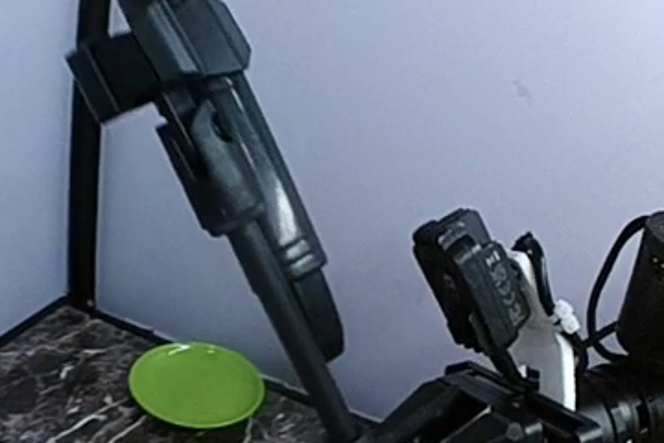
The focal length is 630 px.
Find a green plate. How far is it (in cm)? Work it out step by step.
Position in the image: (194, 384)
Endpoints: (128, 385), (264, 385)
Size in the image = 264 - 128 = 136 px
Actual size ≈ 15.4 cm
Depth = focal length × actual size / size in the image = 630 × 15.4 / 136 = 71.3 cm
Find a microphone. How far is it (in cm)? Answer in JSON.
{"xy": [181, 28], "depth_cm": 20.2}
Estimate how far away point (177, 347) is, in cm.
75.2
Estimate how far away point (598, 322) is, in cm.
61.5
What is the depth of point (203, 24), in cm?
21.2
